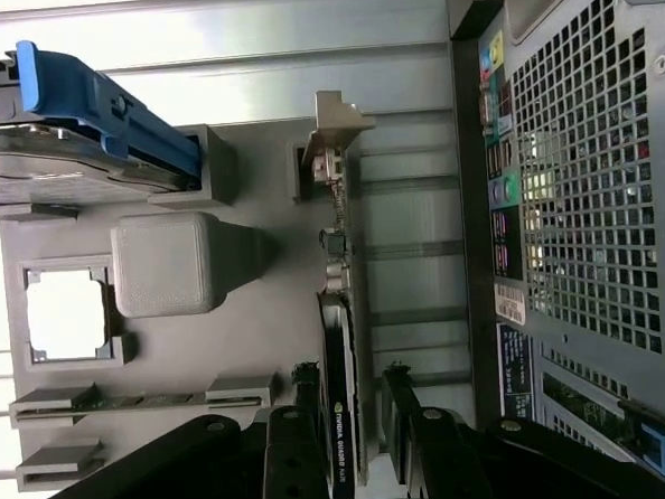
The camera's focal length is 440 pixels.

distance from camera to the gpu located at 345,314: 7.4 inches
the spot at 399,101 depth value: 10.4 inches
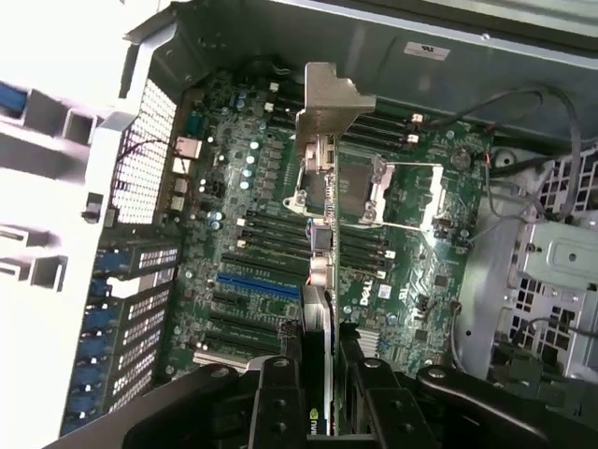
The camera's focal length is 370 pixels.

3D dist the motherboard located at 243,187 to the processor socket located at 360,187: 4.6 inches
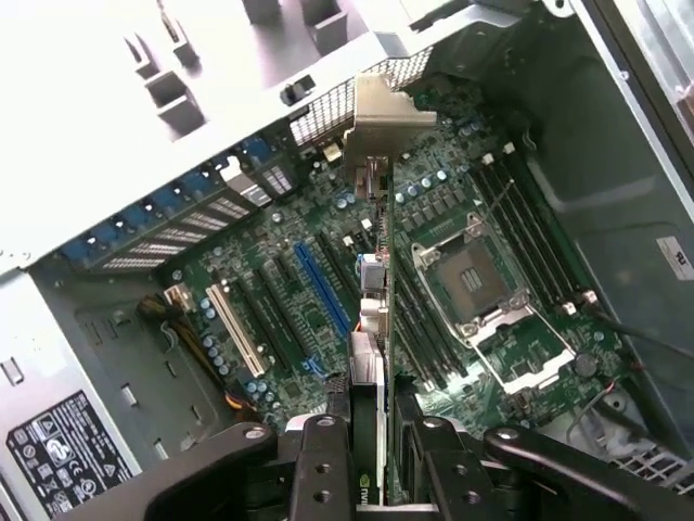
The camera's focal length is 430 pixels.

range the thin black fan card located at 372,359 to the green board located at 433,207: 9.7 inches
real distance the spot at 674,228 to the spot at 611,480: 9.1 inches
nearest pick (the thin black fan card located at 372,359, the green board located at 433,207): The thin black fan card
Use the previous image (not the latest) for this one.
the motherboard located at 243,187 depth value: 14.5 inches
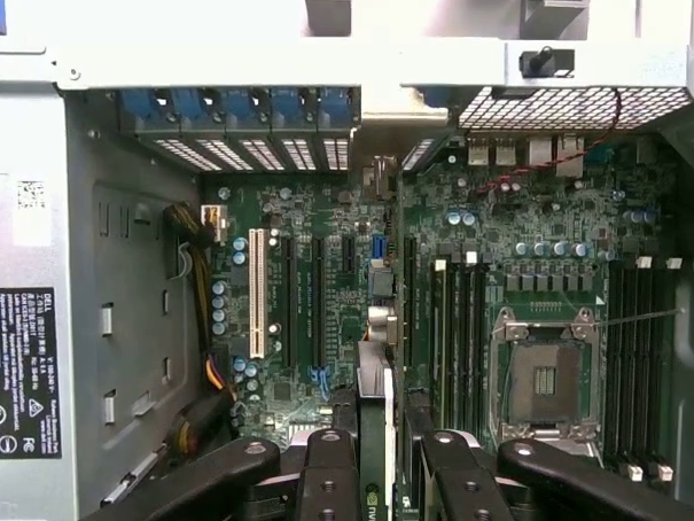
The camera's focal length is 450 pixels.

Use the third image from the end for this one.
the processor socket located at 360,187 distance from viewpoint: 14.6 inches
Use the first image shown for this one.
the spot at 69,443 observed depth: 10.3 inches
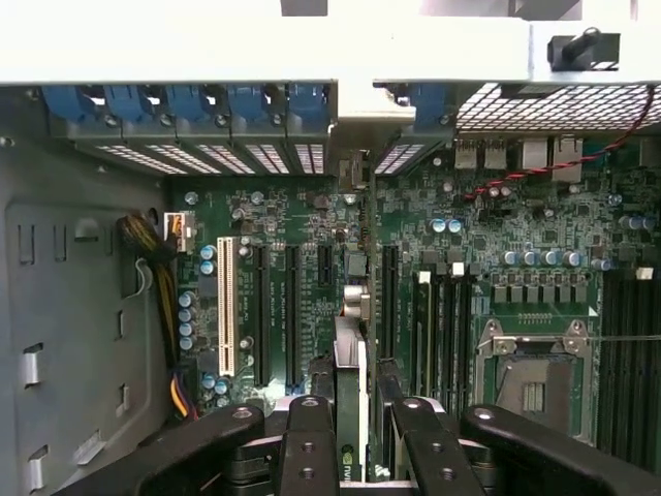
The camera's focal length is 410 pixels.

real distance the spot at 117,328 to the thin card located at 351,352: 5.2 inches
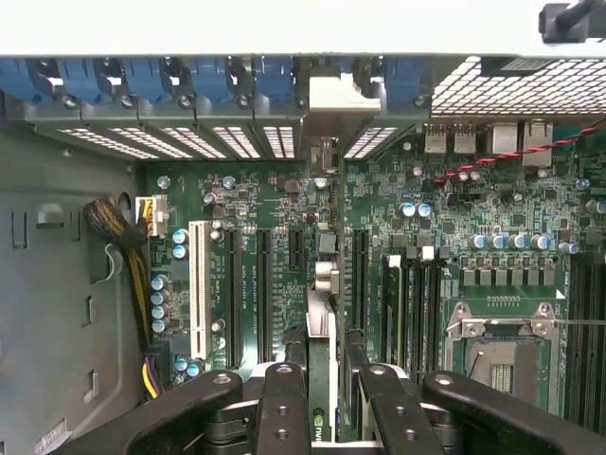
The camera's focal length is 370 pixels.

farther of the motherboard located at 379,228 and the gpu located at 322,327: The motherboard
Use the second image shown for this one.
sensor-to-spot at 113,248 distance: 10.5 inches
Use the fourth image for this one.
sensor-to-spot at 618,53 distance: 6.3 inches
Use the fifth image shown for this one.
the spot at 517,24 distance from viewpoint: 4.2 inches
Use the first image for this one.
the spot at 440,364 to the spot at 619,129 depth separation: 5.2 inches
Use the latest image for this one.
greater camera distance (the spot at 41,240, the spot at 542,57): The spot at 41,240
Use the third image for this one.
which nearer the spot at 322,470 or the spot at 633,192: The spot at 322,470
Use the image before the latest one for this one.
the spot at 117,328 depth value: 8.0 inches
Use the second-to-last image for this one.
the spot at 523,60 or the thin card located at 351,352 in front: The spot at 523,60
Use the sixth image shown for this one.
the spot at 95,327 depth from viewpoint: 7.6 inches
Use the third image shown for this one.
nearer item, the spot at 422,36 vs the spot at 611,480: The spot at 611,480
